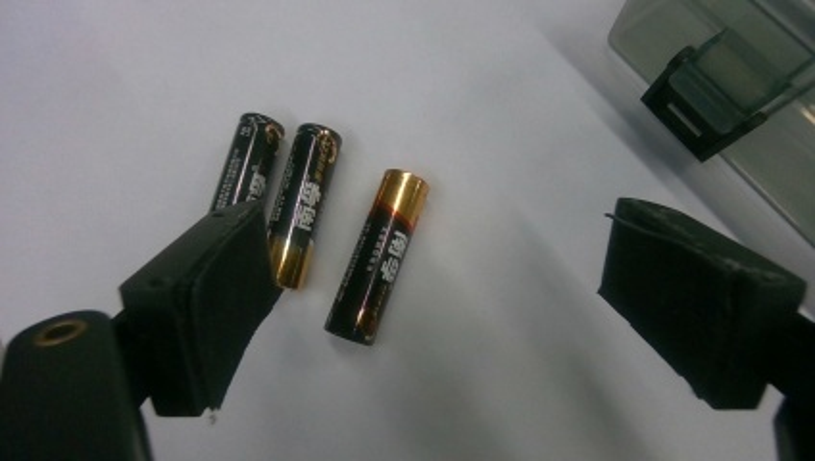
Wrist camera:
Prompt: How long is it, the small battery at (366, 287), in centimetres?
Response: 4.9

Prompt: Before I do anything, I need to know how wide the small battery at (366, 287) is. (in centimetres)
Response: 1.3

